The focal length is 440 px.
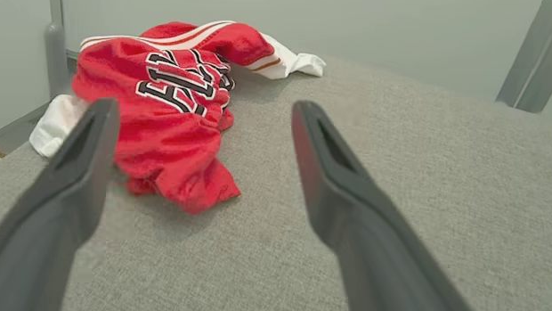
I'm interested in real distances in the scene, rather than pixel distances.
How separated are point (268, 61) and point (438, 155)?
0.16 m

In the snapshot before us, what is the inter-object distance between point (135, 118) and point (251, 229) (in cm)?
10.8

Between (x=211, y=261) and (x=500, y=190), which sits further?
(x=500, y=190)

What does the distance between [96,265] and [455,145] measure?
31.5 cm

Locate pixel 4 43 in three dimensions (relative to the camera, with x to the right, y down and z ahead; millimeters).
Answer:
(-462, -188, 656)

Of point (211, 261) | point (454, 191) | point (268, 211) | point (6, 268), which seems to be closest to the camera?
point (6, 268)

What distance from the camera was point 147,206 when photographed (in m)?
0.29

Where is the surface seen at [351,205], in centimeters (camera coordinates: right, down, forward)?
(1.3, 0.8, 8.0)

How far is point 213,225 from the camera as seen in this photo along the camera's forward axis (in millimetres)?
292

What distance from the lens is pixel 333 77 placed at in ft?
1.62

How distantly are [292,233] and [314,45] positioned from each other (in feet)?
2.10

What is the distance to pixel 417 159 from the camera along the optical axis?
1.273 ft

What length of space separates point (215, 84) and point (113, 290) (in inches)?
7.20

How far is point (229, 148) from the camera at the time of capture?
1.163ft

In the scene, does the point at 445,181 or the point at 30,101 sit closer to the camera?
the point at 445,181

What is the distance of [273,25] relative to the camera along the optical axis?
87.8 cm

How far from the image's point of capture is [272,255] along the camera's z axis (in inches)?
11.17

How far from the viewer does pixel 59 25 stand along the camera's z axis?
0.76m

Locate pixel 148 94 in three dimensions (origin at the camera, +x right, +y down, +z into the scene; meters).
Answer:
(-0.093, -0.044, 0.309)

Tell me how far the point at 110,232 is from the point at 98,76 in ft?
0.44

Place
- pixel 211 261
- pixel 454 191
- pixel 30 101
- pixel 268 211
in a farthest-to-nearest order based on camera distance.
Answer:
1. pixel 30 101
2. pixel 454 191
3. pixel 268 211
4. pixel 211 261

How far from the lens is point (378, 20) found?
0.82 m

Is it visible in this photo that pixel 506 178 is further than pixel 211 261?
Yes
